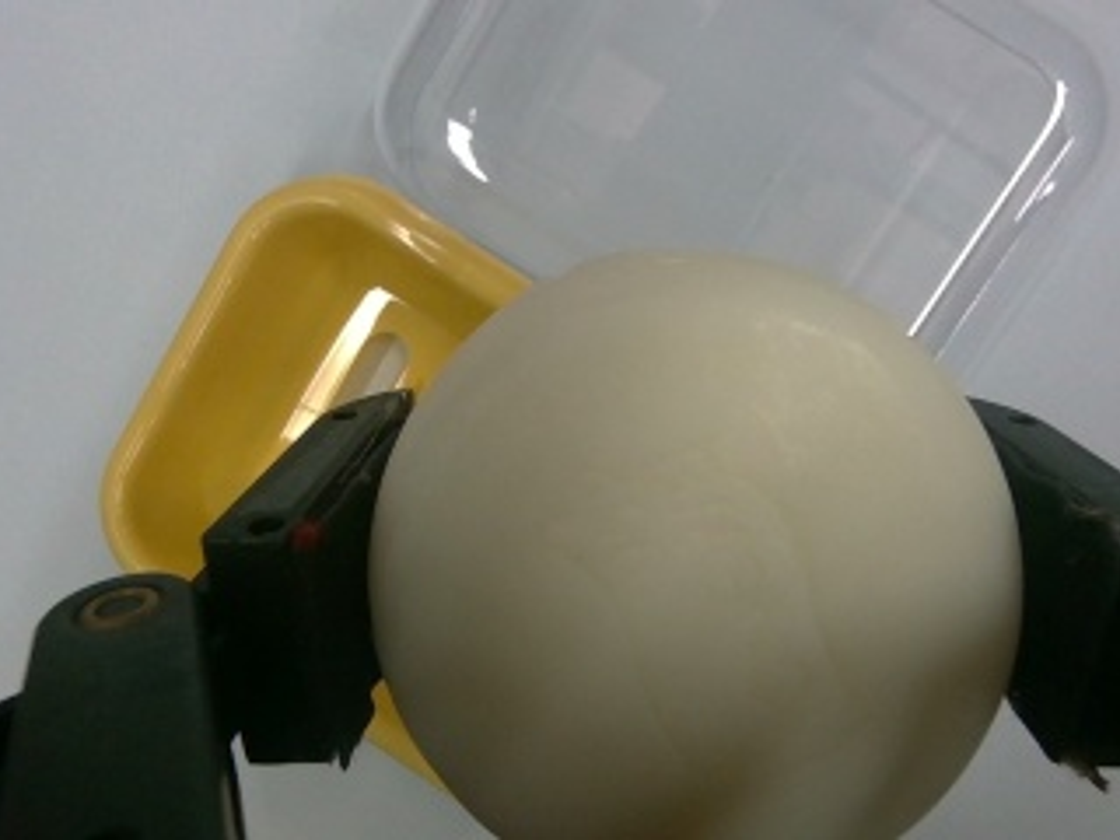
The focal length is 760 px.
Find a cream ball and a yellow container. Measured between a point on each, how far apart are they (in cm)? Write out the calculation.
Cream ball: pixel (698, 540), depth ≈ 6.8 cm
Yellow container: pixel (271, 376), depth ≈ 16.4 cm
Gap across the image ≈ 8.3 cm
Depth gap = 16.4 - 6.8 = 9.6 cm
Total distance = √(gap across the image² + depth gap²) = √(8.3² + 9.6²) = 12.7 cm
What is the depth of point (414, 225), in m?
0.140
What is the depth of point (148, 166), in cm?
18.0
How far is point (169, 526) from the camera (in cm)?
15.7
